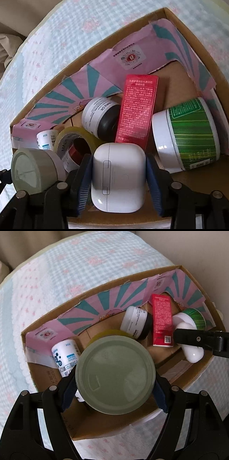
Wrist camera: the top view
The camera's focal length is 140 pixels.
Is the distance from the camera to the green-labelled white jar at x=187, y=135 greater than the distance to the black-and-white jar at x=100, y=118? no
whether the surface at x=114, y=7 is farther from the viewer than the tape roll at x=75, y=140 yes
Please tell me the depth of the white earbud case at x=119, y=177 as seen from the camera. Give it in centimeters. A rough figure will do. 10
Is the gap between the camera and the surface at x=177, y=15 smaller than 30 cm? yes
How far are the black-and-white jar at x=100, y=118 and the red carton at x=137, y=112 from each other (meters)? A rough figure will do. 0.05
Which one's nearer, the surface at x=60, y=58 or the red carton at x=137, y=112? red carton at x=137, y=112
